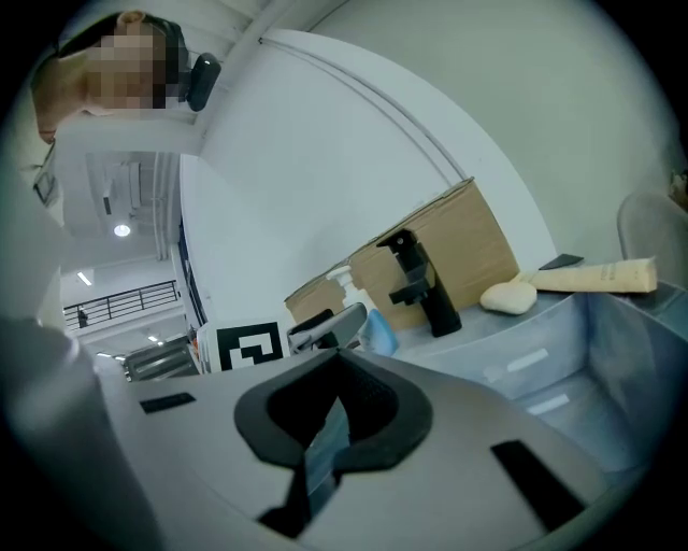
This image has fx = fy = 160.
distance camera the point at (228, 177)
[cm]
73.8 centimeters
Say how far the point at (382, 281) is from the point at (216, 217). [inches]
45.2 inches
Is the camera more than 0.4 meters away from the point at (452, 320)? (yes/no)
no
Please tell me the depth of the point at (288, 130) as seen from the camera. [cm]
45.7 centimeters
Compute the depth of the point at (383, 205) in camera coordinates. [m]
0.347 meters
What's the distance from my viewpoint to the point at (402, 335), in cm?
30.0 centimeters
